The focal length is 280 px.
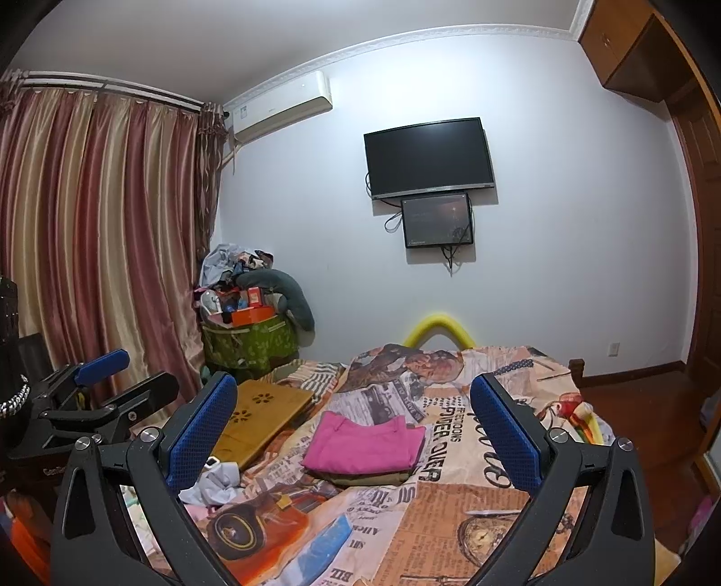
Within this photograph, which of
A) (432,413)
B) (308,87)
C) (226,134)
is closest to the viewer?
(432,413)

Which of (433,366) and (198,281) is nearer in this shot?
(433,366)

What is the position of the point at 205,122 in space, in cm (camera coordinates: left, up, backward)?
(123.5, 148.5, -175.6)

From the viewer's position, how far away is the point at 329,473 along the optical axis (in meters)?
0.52

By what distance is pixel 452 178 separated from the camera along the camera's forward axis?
54.64 inches

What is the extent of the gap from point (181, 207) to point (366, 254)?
4.721 ft

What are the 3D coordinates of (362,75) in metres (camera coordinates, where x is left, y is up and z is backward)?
(-0.068, 1.573, -1.487)

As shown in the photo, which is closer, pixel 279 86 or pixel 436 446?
pixel 436 446

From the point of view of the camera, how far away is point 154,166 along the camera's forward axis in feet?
4.79

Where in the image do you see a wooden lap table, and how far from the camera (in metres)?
[261,416], 0.830 metres

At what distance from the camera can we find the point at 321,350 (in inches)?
78.49

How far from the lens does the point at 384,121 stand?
1520mm

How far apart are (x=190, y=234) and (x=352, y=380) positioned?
1679 millimetres

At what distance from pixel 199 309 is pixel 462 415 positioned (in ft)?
6.03

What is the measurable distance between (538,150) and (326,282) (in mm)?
1643

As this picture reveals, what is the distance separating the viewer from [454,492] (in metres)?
0.39

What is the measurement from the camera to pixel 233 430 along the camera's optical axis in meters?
0.74

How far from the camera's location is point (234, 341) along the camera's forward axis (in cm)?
166.5
